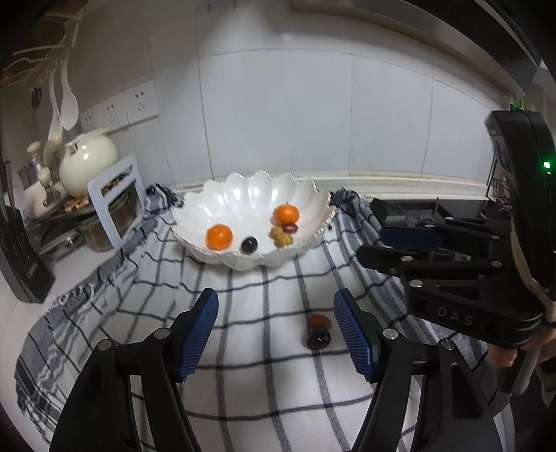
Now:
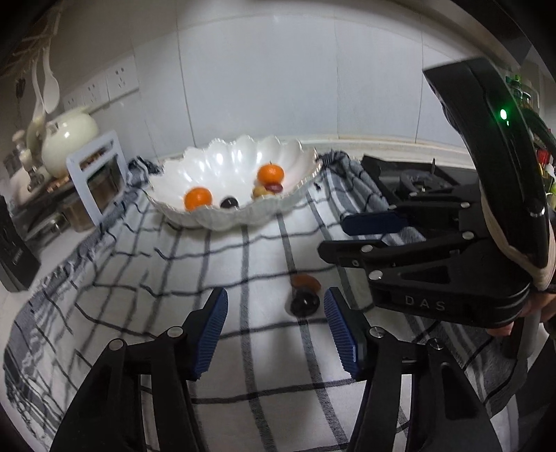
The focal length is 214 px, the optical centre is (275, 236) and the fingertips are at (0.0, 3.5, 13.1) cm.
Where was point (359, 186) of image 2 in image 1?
[368, 230]
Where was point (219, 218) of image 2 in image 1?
[244, 262]
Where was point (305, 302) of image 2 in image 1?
[318, 339]
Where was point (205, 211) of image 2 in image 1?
[232, 256]
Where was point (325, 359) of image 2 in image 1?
[334, 384]
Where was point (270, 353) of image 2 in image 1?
[289, 378]
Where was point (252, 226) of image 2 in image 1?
[271, 267]
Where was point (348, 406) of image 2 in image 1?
[352, 422]
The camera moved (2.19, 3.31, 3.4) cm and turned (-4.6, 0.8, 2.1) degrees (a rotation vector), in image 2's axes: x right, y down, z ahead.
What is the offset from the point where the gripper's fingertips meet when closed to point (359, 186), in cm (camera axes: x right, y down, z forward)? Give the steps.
Same point in image 1: (368, 230)
Lens distortion: too large to triangulate
Depth: about 31.0 cm
Right of the camera: about 13.2 cm
Down from the camera: about -7.7 cm
From the fingertips = (right, down, depth) - fingertips = (13.2, -7.7, 31.0) - (0.0, 3.5, 13.1) = (13.2, -11.2, 17.9) cm
Would the fingertips close on that exact spot? no
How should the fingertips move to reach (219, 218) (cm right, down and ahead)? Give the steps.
Same point in image 1: (244, 262)
Lens distortion: small
Corrected for the turn = (244, 262) rotated by (4.6, -0.8, -2.1) degrees = (242, 246)
Parallax in y = 246 - 218 = 28 px
Pixels from centre = 246 - 236 = 10 px
Depth = (focal length * move down - pixels from centre * move ahead) / parallax = (214 * 3.31 - 10 * 3.4) / 28 = (708.34 - 34) / 28 = 674.34 / 28 = 24.1 cm
Right of the camera = (x - centre x) * depth / focal length = (219 - 275) * 24.1 / 214 = -6.3 cm
Down from the camera = (y - centre y) * depth / focal length = (218 - 236) * 24.1 / 214 = -2.0 cm
From the fingertips = (right, down, depth) - fingertips = (-6.3, -2.0, 24.1) - (0.0, 3.5, 13.1) = (-6.3, -5.5, 11.0) cm
Would the fingertips close on that exact spot? no
